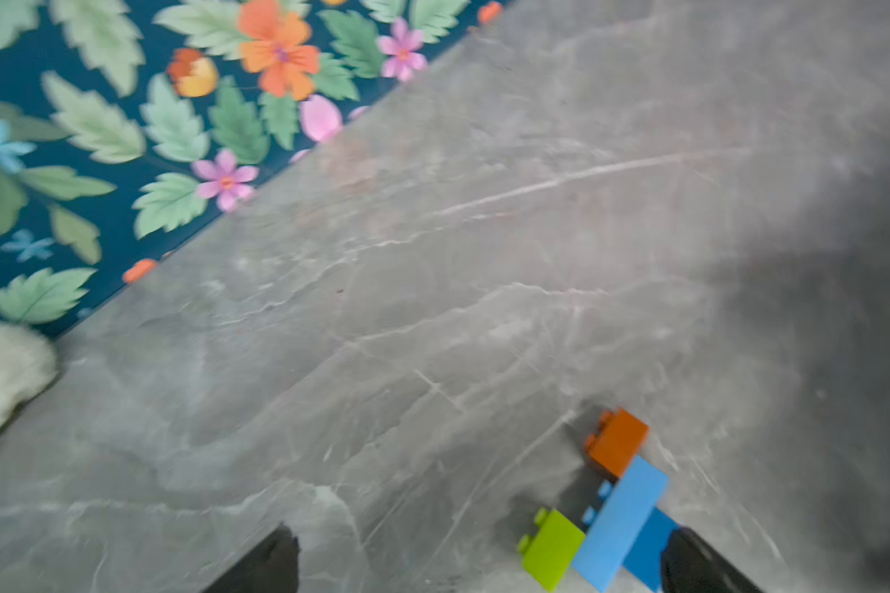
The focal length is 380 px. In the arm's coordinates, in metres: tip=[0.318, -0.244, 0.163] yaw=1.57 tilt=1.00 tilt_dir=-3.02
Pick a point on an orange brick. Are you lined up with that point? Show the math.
Orange brick: pixel (612, 447)
Going straight down, the gripper lands at: (530, 555)
Gap right in the picture ≈ 0.048 m
Gap up in the picture ≈ 0.048 m
Picture right, in the arm's axes = (cos(yaw), sin(yaw)) = (cos(1.57), sin(1.57)) = (0.001, 1.000)
Picture up, in the arm's axes = (-sin(yaw), cos(yaw)) = (-1.000, 0.001)
Move = gap right × picture right + gap up × picture up = 0.048 × (0.001, 1.000) + 0.048 × (-1.000, 0.001) = (-0.048, 0.048) m
Goal = tip + move = (0.318, -0.244) + (-0.048, 0.048) = (0.270, -0.196) m
Length of the move = √((-0.048)² + 0.048²) = 0.068 m
Lined up (within 0.02 m)? 0.068 ≥ 0.02, so no
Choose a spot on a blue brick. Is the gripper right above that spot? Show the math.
Blue brick: pixel (638, 489)
Going straight down, the gripper lands at: (530, 555)
Gap right in the picture ≈ 0.058 m
Gap up in the picture ≈ 0.028 m
Picture right, in the arm's axes = (cos(yaw), sin(yaw)) = (cos(1.57), sin(1.57)) = (0.001, 1.000)
Picture up, in the arm's axes = (-sin(yaw), cos(yaw)) = (-1.000, 0.001)
Move = gap right × picture right + gap up × picture up = 0.058 × (0.001, 1.000) + 0.028 × (-1.000, 0.001) = (-0.028, 0.058) m
Goal = tip + move = (0.318, -0.244) + (-0.028, 0.058) = (0.290, -0.186) m
Length of the move = √((-0.028)² + 0.058²) = 0.064 m
Lined up (within 0.02 m)? 0.064 ≥ 0.02, so no
